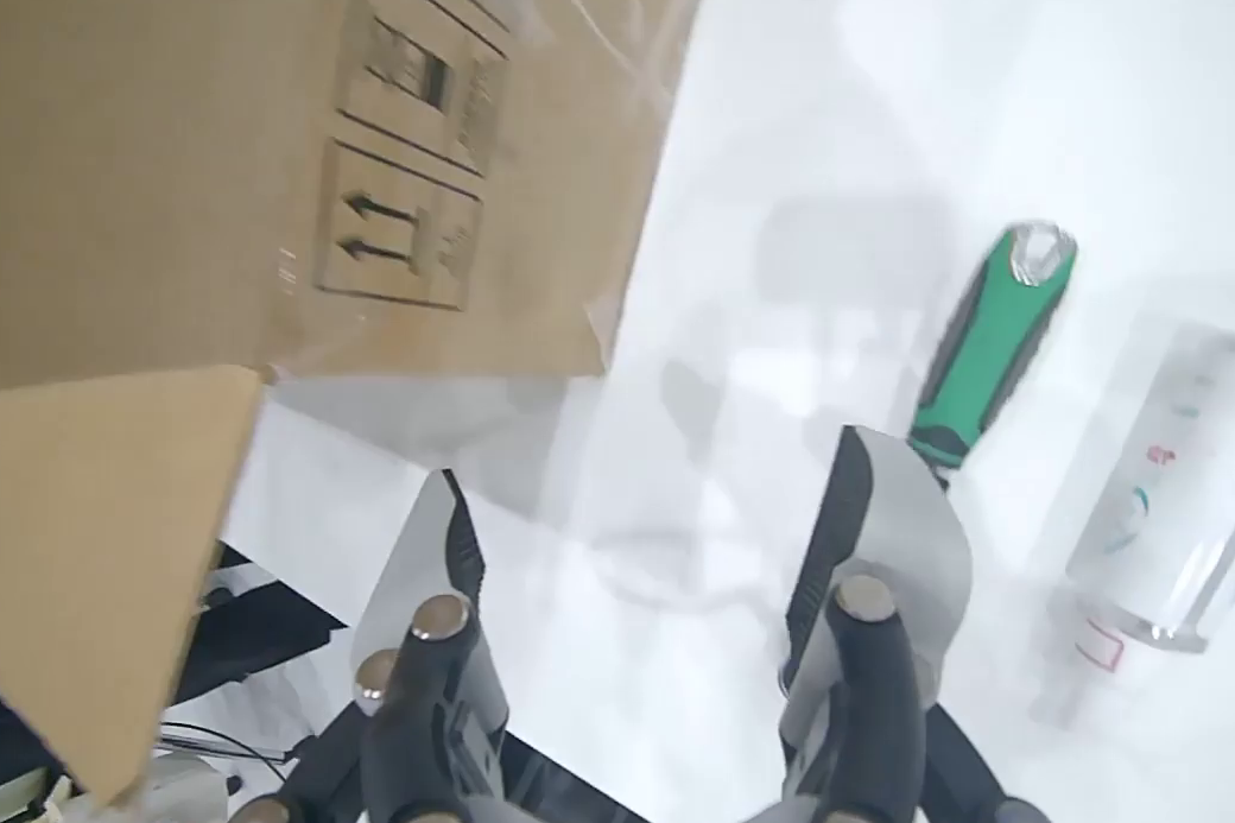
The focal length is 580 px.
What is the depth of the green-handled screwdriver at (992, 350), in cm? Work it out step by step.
Actual size ~ 2.8 cm
Edge pixels: (948, 327), (1025, 368)
Size in pixels = sqrt((1025 - 948)**2 + (368 - 327)**2) = 87 px
Depth = focal length * actual size / size in pixels = 580 * 2.8 / 87 = 18.7 cm
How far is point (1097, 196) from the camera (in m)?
0.191
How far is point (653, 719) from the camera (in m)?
0.296
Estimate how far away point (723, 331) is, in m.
0.253
